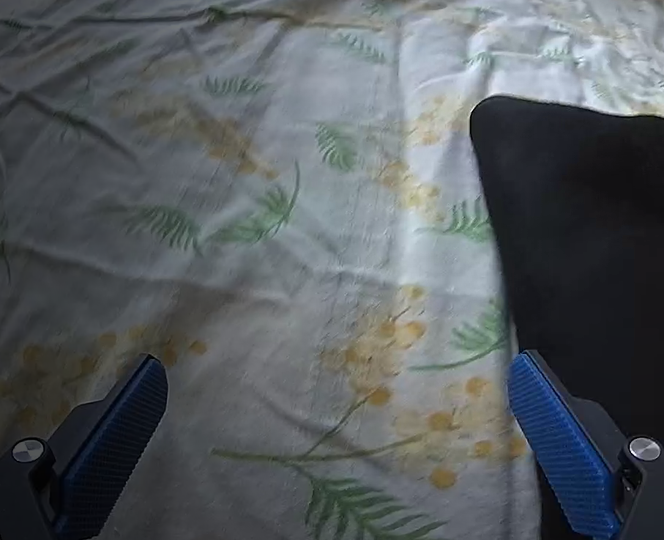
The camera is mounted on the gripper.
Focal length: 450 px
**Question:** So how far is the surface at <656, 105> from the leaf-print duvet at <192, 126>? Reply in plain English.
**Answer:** A straight line from the surface at <656, 105> to the leaf-print duvet at <192, 126> would be 36.9 cm long.

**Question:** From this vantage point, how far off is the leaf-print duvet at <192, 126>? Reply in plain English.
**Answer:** In this image, the depth of the leaf-print duvet at <192, 126> is roughly 21.7 cm.

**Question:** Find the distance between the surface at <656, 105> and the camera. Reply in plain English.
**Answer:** The camera sees the surface at <656, 105> at a depth of 29.8 cm.

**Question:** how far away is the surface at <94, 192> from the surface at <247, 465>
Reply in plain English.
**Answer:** Measured in 3D, the distance from the surface at <247, 465> to the surface at <94, 192> is 13.9 cm.

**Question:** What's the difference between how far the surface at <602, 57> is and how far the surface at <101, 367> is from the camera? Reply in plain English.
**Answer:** The front-to-back separation from the surface at <101, 367> back to the surface at <602, 57> is 17.9 cm.

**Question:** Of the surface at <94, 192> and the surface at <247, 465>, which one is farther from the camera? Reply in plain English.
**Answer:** Of the surface at <247, 465> and the surface at <94, 192>, the one sitting further away is the surface at <94, 192>.

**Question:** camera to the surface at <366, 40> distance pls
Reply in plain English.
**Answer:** The surface at <366, 40> appears at a camera distance of 29.1 cm.

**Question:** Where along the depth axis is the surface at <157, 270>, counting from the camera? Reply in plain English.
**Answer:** The surface at <157, 270> is at a depth of 17.2 cm.

